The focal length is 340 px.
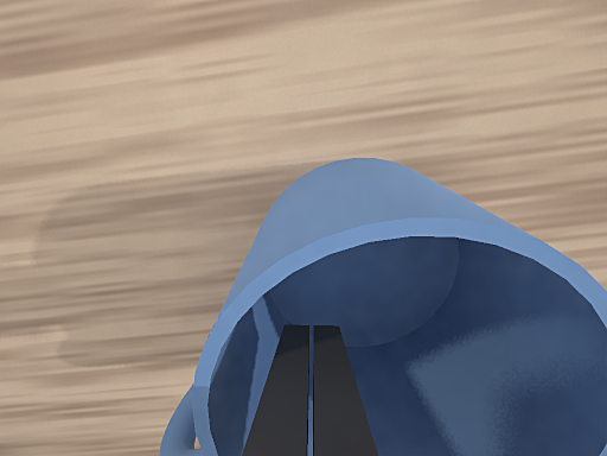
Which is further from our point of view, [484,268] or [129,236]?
[129,236]

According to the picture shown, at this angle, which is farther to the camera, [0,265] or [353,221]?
[0,265]

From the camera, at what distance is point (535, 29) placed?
110 mm

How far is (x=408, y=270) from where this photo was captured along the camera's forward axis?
134mm

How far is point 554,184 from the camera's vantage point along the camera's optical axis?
0.125m

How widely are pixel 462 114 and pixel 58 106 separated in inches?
5.64

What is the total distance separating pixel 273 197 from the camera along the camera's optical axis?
130 millimetres

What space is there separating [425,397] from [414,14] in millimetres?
124

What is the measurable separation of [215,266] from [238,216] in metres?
0.024

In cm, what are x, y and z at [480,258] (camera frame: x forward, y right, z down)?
(11.0, 5.7, 1.0)

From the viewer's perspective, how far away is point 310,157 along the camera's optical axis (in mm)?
125

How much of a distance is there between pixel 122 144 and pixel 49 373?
0.117 meters

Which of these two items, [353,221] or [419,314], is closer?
[353,221]

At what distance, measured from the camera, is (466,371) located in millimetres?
109

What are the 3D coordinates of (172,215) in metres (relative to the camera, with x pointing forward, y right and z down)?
(0.134, -0.051, -0.005)

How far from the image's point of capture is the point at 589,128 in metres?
0.119

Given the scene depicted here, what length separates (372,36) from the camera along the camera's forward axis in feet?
0.368
